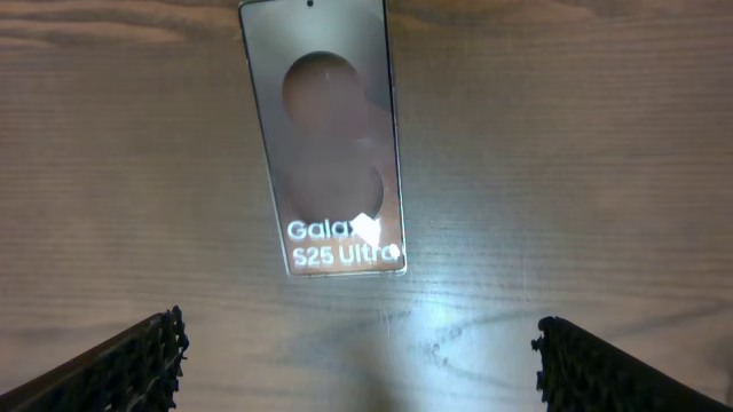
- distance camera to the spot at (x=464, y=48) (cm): 20.0
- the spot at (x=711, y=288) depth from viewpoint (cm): 24.3
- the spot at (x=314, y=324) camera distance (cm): 26.3
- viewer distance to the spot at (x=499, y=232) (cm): 23.5
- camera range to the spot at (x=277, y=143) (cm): 22.0
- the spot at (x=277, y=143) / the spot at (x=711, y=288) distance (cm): 29.6
